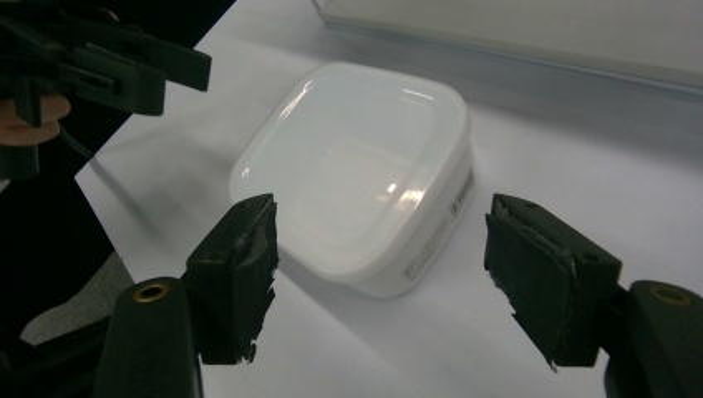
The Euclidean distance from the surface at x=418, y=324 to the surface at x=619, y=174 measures 133 mm.
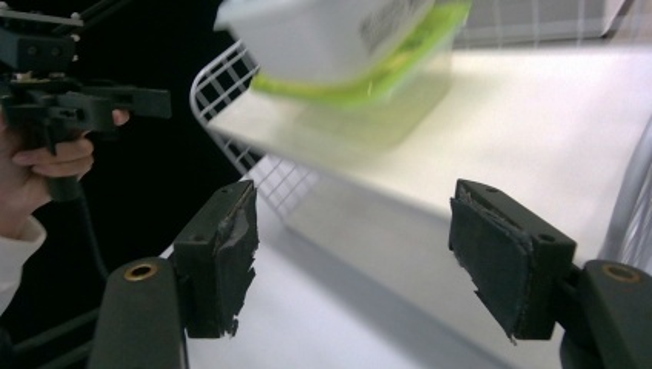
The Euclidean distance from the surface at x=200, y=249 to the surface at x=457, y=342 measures 321 mm.
